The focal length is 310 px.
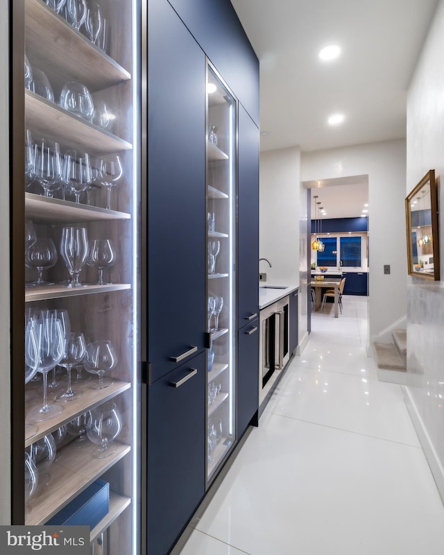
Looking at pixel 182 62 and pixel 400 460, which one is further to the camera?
pixel 400 460

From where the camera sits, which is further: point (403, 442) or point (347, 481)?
point (403, 442)

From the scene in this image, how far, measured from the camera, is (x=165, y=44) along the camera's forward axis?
116 cm

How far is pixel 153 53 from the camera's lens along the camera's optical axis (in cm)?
109

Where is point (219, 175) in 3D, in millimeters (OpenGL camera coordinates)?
(-14, 605, -1833)

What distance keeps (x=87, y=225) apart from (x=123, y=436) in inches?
29.8

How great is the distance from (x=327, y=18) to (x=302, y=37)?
0.68ft

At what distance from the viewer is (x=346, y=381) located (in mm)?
3281

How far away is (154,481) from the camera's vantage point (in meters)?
1.13

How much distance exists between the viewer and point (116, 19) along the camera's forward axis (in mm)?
1044

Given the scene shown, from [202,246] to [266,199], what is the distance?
315 cm

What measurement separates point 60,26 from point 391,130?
13.1 feet

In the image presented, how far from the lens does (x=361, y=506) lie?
1.61 metres

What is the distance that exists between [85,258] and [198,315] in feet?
1.93

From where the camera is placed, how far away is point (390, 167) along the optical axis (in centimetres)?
404

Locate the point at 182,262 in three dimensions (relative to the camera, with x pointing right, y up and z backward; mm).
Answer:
(-168, 63, -1294)

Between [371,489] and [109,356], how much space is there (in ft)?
5.50

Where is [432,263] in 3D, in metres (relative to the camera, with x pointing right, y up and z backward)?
(1.28, 0.09, -1.87)

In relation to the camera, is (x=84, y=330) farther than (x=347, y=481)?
No

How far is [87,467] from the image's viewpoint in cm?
95

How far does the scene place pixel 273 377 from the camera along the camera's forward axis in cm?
291

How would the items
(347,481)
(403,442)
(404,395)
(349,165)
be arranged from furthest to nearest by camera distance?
(349,165) → (404,395) → (403,442) → (347,481)

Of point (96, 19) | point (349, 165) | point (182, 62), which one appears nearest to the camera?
point (96, 19)
